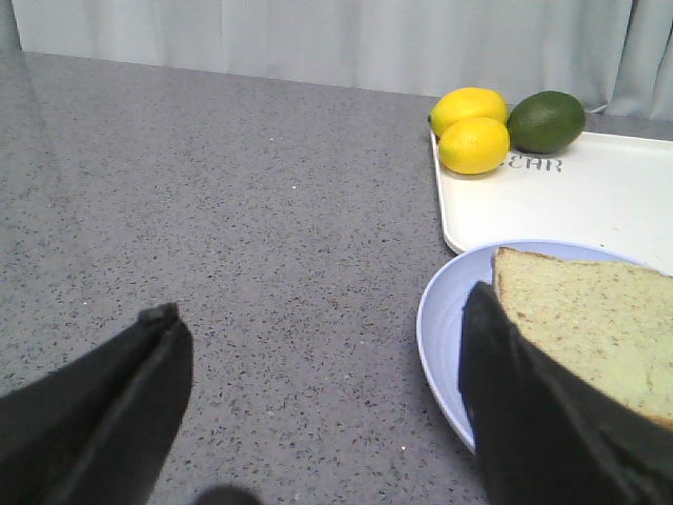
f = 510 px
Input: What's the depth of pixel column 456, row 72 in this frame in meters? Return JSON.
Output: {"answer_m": 0.706}
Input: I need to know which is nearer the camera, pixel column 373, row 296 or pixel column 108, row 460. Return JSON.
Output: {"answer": "pixel column 108, row 460"}
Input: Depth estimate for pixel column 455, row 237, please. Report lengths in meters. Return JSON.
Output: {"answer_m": 0.446}
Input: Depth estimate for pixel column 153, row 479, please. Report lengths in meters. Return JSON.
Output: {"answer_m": 0.094}
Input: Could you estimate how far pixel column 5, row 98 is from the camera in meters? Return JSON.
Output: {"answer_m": 0.610}
